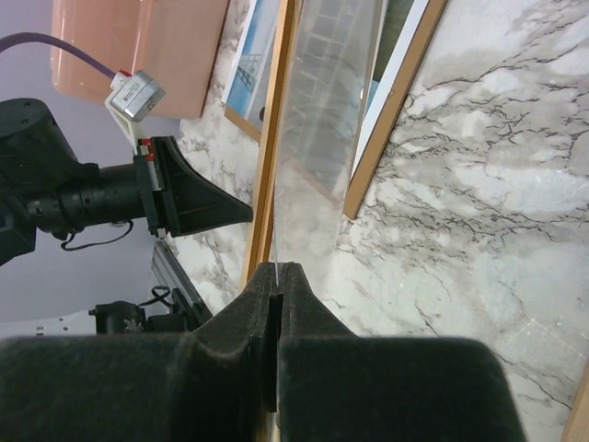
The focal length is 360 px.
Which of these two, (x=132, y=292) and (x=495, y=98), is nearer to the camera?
(x=495, y=98)

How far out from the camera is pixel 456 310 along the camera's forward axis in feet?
0.725

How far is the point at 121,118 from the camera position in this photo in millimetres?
337

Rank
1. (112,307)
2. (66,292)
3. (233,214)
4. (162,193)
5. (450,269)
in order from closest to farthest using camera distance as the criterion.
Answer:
(450,269)
(162,193)
(233,214)
(112,307)
(66,292)

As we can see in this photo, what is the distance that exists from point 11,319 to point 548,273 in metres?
0.925

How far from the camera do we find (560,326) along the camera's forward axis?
176 millimetres

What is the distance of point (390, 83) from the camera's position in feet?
0.884

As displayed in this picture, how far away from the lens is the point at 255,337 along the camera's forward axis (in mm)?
74

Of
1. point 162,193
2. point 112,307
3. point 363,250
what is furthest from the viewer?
point 112,307

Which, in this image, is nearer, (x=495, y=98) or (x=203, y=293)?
(x=495, y=98)

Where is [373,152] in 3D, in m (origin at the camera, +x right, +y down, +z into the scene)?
(0.059, -0.054, 0.279)

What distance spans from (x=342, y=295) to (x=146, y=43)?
445 mm

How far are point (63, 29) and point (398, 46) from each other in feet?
1.461

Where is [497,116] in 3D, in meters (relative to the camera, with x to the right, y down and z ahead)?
(0.115, -0.061, 0.206)

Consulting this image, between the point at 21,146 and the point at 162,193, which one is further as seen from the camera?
the point at 162,193

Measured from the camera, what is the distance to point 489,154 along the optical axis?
0.209 metres

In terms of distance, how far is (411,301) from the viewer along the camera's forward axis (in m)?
0.249

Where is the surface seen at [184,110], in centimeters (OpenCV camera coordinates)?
(-18.5, -18.4, 59.3)

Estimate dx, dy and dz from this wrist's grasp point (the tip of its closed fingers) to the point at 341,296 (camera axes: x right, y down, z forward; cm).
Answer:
(4.4, 4.3, 15.9)

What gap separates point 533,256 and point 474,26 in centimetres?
14.3

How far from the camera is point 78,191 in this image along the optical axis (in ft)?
1.111

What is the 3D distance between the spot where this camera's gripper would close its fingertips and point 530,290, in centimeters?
13.5

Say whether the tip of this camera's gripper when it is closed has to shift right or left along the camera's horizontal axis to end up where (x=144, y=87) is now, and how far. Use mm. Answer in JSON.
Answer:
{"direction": "left", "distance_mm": 135}

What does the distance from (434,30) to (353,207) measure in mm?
137

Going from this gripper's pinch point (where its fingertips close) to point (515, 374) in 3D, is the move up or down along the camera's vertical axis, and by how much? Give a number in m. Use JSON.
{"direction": "down", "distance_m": 0.062}

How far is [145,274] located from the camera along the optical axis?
85.6cm

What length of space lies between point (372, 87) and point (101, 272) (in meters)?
0.749
